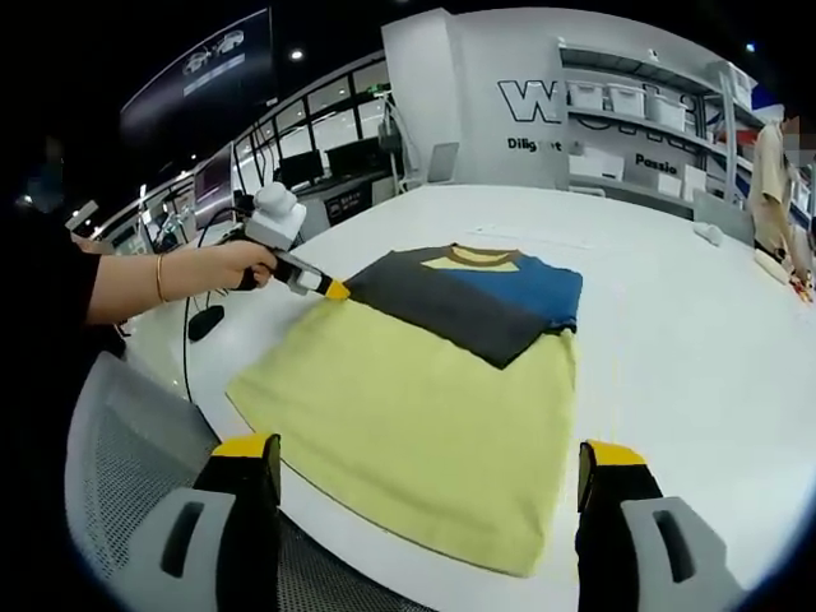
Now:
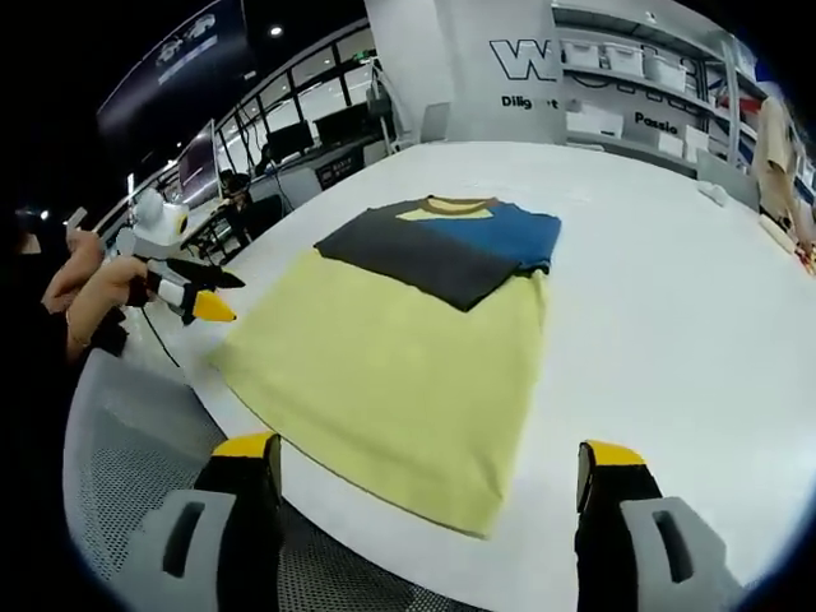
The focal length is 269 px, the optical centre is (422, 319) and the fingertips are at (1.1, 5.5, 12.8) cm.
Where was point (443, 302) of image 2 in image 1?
[477, 358]
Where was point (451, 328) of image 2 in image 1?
[487, 384]
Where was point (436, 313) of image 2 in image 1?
[471, 367]
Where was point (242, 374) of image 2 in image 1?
[260, 409]
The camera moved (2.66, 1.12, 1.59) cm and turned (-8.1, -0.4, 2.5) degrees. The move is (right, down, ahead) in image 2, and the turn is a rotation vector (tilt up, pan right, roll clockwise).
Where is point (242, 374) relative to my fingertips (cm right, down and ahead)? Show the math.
In image 1: (260, 409)
Lens distortion: too large to triangulate
Depth ≈ 26.3 cm
Right of the camera ≈ -21.4 cm
Down from the camera ≈ 6.5 cm
Offset = (right, down, depth) - fingertips = (-21.4, 6.5, 26.3) - (1.1, 5.5, 12.8) = (-22.5, 1.0, 13.5) cm
Would the fingertips close on that exact spot? no
